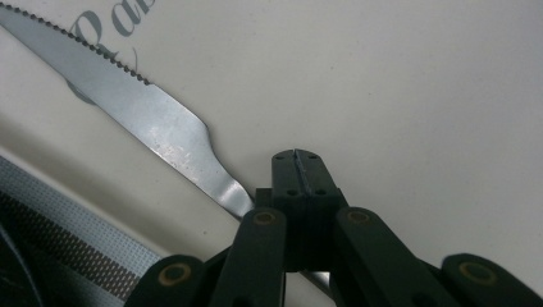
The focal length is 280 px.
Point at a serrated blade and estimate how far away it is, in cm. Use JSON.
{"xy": [137, 118], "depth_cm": 10.8}
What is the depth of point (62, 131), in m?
0.107
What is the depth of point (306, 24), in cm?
11.4
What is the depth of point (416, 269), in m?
0.054
